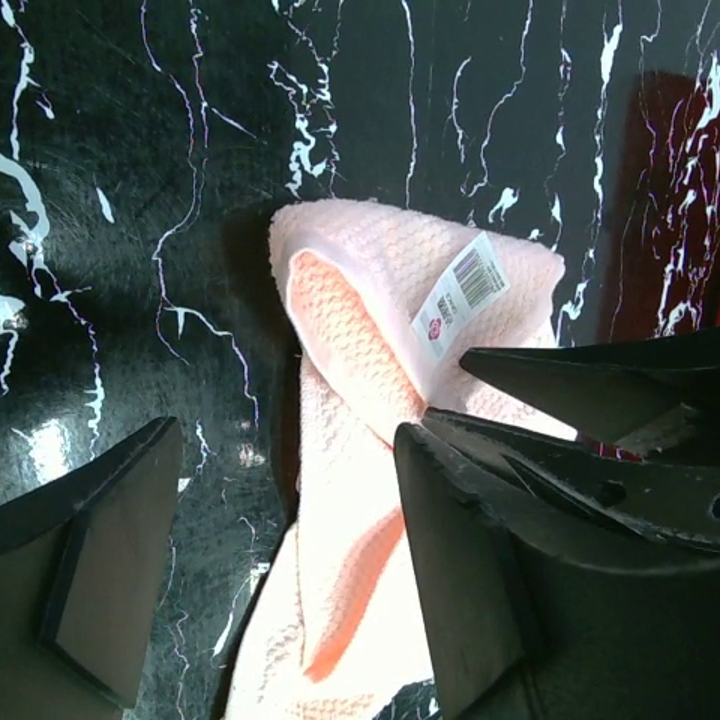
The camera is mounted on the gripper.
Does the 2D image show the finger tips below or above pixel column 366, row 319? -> below
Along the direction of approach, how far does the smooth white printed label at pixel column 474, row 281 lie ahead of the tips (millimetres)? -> ~92 millimetres
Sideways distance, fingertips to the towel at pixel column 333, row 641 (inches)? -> right: 0.7 inches
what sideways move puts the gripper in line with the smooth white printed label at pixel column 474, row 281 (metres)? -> right: 0.072 metres
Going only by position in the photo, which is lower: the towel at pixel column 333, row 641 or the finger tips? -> the towel at pixel column 333, row 641
